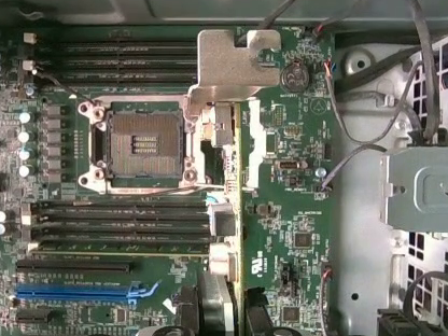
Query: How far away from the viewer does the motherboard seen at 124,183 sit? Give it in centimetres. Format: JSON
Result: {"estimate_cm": 32.4}
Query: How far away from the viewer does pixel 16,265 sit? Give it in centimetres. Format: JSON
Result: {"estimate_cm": 31.8}
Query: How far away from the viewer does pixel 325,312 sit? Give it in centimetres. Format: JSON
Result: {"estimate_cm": 33.2}
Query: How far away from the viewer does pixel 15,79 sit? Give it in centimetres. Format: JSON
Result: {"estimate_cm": 32.1}
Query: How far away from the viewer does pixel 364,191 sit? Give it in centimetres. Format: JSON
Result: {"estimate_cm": 34.5}
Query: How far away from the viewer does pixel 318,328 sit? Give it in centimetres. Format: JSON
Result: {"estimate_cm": 33.2}
